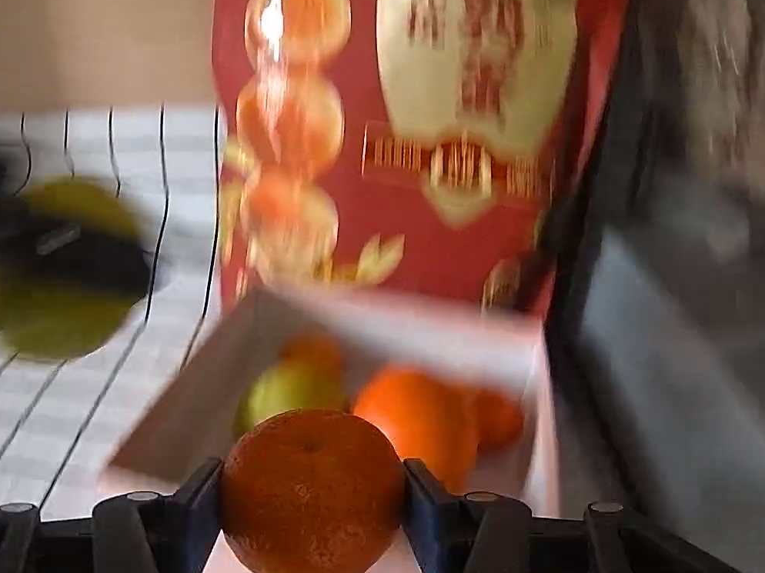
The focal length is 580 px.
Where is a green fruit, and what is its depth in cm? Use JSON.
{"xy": [284, 387], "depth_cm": 30.1}
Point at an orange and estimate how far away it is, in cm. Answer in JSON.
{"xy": [313, 484], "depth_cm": 11.2}
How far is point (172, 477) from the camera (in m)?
0.280
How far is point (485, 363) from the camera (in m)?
0.363
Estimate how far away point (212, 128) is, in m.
0.449
